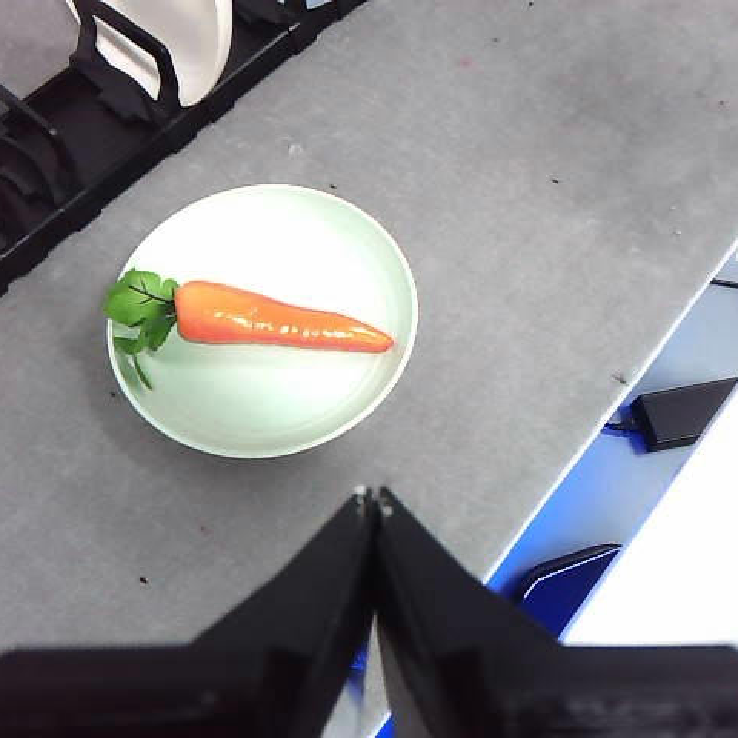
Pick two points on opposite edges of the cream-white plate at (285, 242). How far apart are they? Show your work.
True size ~ 19.2 cm
Edges: (224, 455), (303, 188)
Size in pixels = sqrt((303 - 224)**2 + (455 - 188)**2) = 278 px
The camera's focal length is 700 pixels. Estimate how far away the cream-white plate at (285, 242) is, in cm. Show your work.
Distance from the camera = focal length * true size / size in pixels = 700 * 19.2 / 278 = 48.3 cm
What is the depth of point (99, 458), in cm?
44.3
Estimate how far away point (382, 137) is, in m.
0.541
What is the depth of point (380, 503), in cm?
12.1
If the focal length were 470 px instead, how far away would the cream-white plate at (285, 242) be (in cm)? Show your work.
Distance from the camera = focal length * true size / size in pixels = 470 * 19.2 / 278 = 32.5 cm
